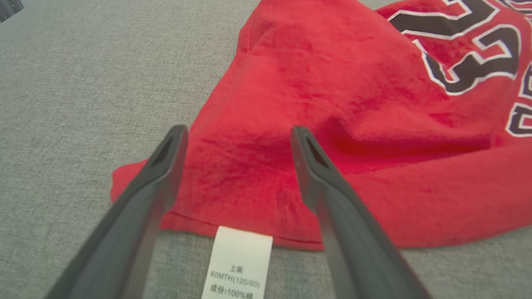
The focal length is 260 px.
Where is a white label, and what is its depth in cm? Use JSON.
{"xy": [242, 247], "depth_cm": 11.9}
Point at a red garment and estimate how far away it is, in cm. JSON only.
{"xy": [444, 139], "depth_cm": 13.4}
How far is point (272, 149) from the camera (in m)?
0.128
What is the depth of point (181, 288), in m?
0.113
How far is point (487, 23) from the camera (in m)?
0.166
